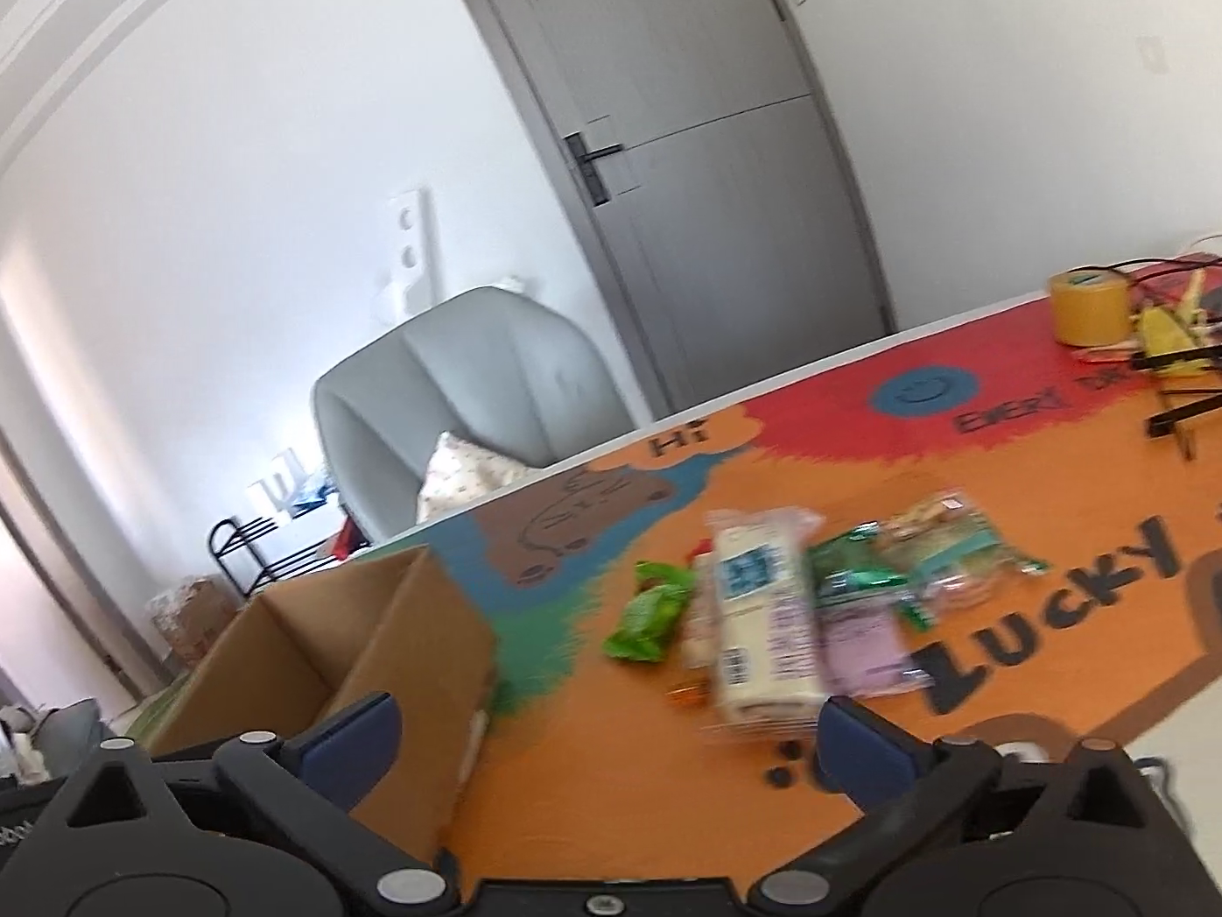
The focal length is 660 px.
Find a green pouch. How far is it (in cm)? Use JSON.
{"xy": [649, 613], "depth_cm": 34.9}
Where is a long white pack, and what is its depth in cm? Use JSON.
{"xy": [762, 639], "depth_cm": 27.2}
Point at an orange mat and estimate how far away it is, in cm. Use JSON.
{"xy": [587, 806], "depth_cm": 29.2}
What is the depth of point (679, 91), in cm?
157.7
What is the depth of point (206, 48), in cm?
135.6
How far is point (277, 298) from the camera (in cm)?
184.3
